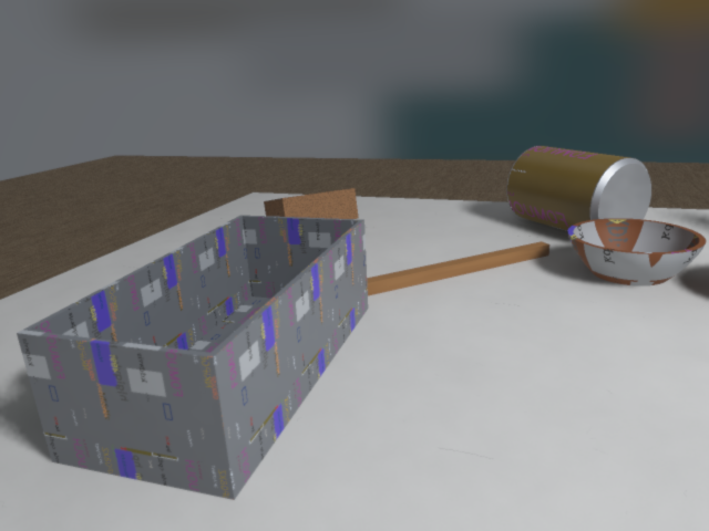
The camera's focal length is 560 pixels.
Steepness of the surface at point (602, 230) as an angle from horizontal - 63°
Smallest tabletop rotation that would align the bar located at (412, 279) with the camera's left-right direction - 25°
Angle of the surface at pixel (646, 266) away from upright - 29°
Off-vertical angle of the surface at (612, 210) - 0°
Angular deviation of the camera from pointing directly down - 70°
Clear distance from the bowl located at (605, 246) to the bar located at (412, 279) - 2.6cm
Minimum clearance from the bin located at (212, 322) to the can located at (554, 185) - 21.6cm
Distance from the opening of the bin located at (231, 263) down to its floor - 6.0cm
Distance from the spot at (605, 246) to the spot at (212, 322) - 31.2cm
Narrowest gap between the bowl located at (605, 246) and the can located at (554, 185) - 1.0cm
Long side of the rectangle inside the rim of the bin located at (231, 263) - 18.2cm
